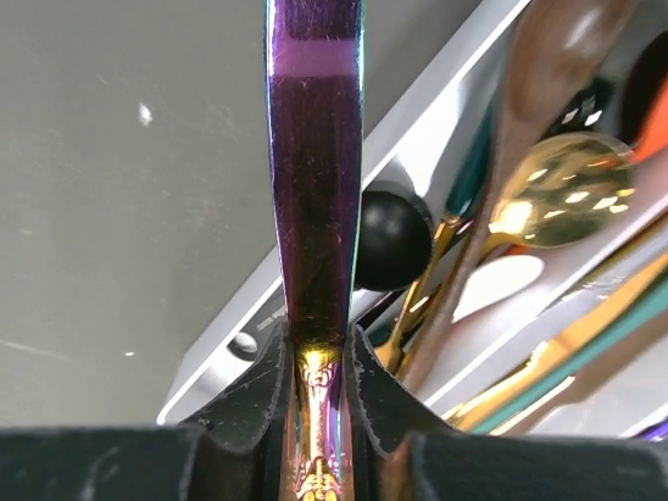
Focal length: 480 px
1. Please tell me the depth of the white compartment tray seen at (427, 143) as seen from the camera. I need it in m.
0.171 meters from the camera.
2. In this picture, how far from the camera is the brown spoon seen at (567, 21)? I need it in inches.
It's 5.3 inches away.
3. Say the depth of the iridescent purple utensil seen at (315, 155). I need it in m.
0.094 meters.
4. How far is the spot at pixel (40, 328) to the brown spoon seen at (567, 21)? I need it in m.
Straight line: 0.228 meters.
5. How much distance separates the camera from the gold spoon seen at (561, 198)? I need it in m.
It's about 0.155 meters away.
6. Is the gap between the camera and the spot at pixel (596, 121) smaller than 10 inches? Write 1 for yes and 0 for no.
1
